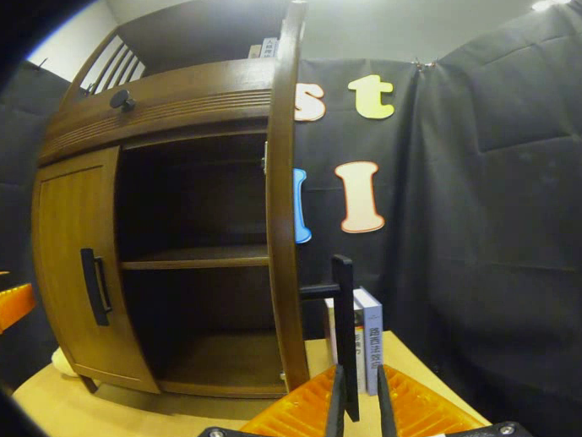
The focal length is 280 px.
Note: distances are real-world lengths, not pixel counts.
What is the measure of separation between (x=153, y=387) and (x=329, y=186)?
1021 mm

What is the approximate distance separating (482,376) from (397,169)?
981 millimetres

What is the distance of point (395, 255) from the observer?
1092 mm

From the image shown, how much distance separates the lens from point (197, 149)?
1.546 feet

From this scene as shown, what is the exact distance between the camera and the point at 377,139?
1.126 m

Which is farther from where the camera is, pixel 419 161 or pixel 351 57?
pixel 351 57

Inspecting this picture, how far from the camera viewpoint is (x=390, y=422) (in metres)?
0.066

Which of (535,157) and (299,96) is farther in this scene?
(299,96)

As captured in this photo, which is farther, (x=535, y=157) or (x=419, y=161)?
(x=419, y=161)

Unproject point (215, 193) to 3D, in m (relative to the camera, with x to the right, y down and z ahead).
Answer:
(-0.196, -0.076, 0.681)

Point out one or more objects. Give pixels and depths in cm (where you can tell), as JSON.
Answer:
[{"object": "black cloth wall", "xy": [558, 232], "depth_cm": 39.4}, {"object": "light wooden floor", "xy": [154, 435]}]

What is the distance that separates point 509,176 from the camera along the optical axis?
1.829 ft

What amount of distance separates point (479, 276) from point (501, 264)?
8.7 cm

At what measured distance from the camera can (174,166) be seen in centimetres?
63.6

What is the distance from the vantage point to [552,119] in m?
0.406

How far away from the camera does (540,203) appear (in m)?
0.454

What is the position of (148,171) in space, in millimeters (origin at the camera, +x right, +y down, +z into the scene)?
(-374, -143, 625)

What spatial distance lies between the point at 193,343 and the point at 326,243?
0.718 m
